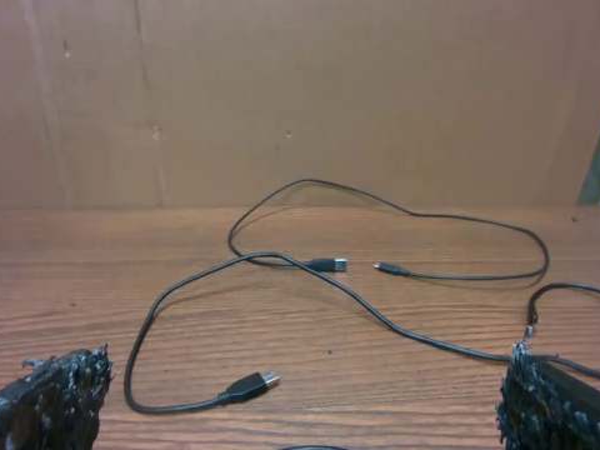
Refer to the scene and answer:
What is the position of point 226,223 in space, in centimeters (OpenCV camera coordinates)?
(-10.3, -0.3, 57.9)

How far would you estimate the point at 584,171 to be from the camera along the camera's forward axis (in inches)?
24.41

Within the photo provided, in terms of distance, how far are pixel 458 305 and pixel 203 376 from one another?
0.26 metres

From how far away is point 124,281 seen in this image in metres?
0.45

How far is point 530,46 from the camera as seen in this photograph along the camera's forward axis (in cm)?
54.2

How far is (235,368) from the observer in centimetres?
33.5

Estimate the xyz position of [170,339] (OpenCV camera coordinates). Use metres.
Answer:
(-0.116, 0.103, 0.366)

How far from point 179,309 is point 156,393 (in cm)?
10.3

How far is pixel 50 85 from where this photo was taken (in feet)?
1.82

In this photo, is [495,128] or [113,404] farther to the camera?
[495,128]

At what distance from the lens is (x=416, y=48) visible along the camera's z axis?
54.1 centimetres

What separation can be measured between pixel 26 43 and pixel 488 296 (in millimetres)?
647

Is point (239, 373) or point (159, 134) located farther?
point (159, 134)

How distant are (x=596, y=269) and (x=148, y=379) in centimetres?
49.9

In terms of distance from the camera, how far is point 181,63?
54.6 centimetres

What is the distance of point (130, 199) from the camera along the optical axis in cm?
62.6

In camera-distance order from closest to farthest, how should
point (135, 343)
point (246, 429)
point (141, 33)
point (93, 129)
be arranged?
point (246, 429) → point (135, 343) → point (141, 33) → point (93, 129)

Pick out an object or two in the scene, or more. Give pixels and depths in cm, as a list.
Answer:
- plug (256, 381): 31.2 cm
- brown cardboard wall (288, 88): 56.1 cm
